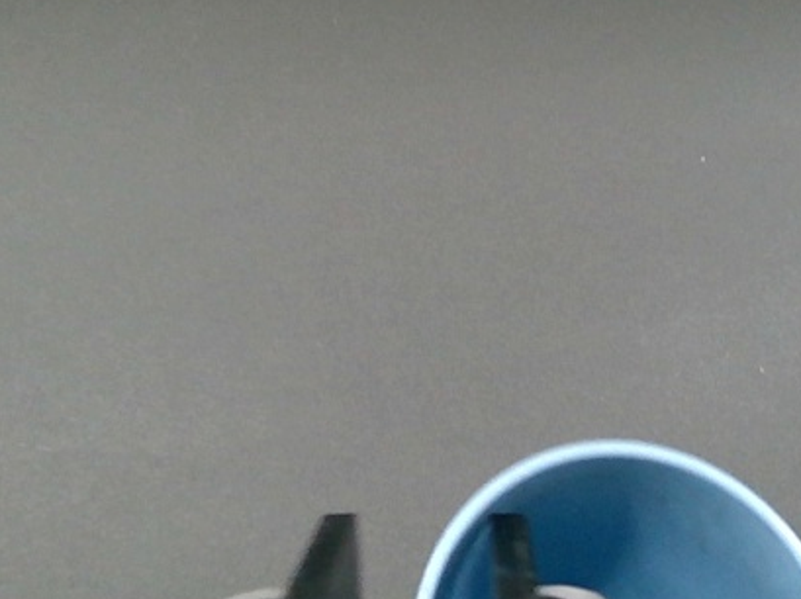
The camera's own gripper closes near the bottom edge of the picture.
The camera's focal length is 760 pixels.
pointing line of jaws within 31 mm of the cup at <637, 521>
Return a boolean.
false
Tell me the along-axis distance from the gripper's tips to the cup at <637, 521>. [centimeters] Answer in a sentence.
Along where the gripper points, the separation between its tips and the cup at <637, 521> is 1.6 cm.
